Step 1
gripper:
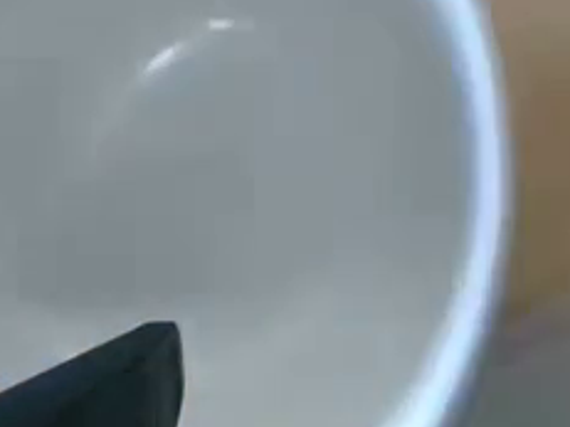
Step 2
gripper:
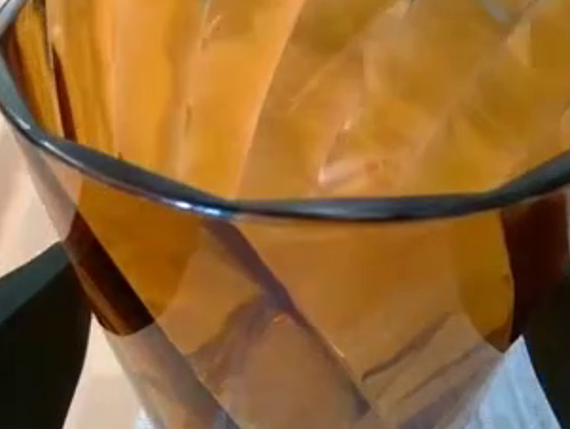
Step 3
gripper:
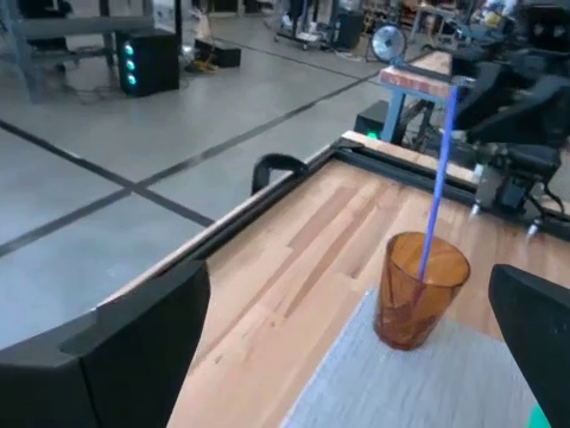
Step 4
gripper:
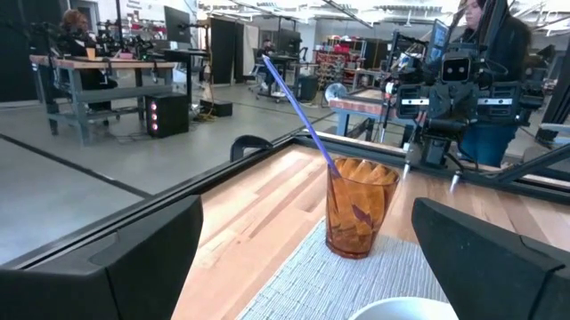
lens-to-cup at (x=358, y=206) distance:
35.0 centimetres.
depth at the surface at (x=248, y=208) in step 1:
22.1 centimetres.
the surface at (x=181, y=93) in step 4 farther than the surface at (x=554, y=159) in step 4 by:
315.8 centimetres.
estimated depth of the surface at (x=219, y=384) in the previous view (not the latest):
39.2 centimetres.
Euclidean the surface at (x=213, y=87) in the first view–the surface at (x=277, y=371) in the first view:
7.9 centimetres.
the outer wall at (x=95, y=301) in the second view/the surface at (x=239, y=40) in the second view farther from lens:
The surface at (x=239, y=40) in the second view.
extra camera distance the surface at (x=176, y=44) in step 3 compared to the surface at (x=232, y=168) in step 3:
91.5 centimetres.
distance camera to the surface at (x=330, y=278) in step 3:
53.4 centimetres.
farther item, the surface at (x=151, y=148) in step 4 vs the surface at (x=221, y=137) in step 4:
The surface at (x=221, y=137) in step 4.
